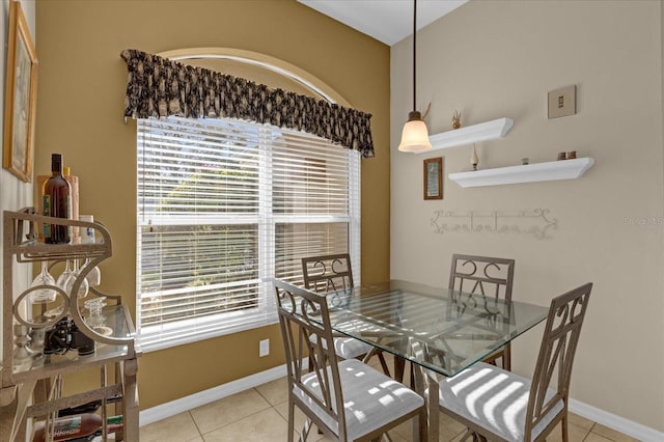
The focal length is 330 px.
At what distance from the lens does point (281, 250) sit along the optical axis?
282 cm

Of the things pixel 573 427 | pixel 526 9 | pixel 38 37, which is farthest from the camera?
pixel 526 9

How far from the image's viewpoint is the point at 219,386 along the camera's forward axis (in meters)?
2.42

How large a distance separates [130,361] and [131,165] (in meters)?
1.42

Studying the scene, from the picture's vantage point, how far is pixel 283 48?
8.98ft

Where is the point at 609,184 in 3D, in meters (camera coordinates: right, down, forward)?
(1.76, -0.23, 2.08)

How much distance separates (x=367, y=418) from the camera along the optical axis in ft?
4.56

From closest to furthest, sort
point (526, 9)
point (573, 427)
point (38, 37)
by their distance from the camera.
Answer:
point (38, 37)
point (573, 427)
point (526, 9)

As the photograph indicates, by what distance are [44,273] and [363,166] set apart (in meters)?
2.66

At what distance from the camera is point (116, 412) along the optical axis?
6.08ft

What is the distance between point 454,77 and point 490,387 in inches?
98.9

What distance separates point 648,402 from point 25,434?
3010 millimetres

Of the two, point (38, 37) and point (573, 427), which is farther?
point (573, 427)

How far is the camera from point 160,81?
2.06 m

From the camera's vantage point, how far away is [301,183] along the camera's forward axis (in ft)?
9.61

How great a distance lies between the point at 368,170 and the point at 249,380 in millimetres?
2187

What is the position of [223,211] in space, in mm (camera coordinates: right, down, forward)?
(-818, -74, 2473)

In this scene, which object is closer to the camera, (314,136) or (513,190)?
(513,190)

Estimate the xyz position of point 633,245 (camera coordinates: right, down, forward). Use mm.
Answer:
(1845, 149, 2006)

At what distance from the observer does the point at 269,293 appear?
2697mm

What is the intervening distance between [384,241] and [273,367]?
1.65 m

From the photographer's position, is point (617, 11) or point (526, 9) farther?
point (526, 9)

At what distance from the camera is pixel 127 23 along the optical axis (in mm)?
2045
